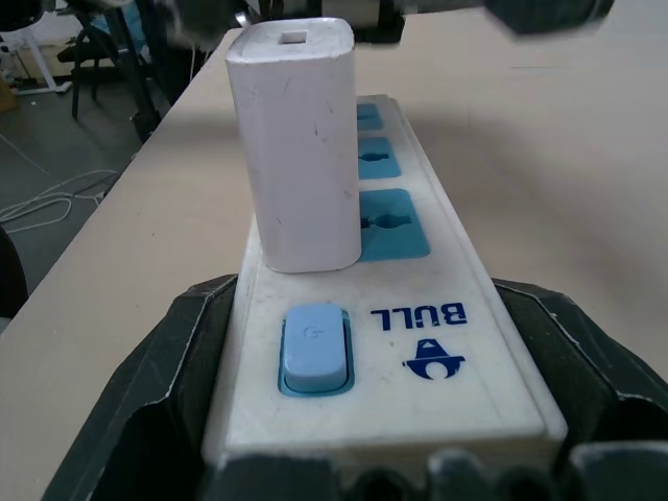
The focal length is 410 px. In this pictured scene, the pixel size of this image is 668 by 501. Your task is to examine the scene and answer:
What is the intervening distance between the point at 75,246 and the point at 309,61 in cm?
15.1

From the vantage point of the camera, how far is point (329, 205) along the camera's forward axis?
81mm

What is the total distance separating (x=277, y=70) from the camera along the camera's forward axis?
0.068 metres

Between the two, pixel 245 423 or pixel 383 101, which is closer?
pixel 245 423

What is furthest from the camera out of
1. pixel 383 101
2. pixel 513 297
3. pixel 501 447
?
pixel 383 101

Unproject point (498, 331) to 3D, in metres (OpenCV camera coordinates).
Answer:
(0.030, 0.014, 0.072)

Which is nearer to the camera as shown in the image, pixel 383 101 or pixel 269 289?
pixel 269 289

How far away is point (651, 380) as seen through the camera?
59mm

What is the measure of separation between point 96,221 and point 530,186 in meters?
0.195

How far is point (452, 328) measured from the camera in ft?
0.239

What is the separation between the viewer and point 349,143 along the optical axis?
0.077m

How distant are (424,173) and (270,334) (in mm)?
73

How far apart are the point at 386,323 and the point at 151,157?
0.695ft

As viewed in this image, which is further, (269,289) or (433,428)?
(269,289)

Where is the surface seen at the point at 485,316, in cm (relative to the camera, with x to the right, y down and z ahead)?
(2.9, 1.2, 7.5)

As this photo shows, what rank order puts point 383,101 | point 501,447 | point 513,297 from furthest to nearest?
1. point 383,101
2. point 513,297
3. point 501,447

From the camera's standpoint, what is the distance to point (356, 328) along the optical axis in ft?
0.246

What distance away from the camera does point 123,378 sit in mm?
61

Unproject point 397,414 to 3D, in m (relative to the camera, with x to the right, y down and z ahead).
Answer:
(0.010, 0.025, 0.062)

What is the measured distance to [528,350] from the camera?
0.241 feet

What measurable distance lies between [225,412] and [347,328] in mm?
25

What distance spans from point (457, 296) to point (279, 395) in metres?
0.038

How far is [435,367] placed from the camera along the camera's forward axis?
0.220 feet
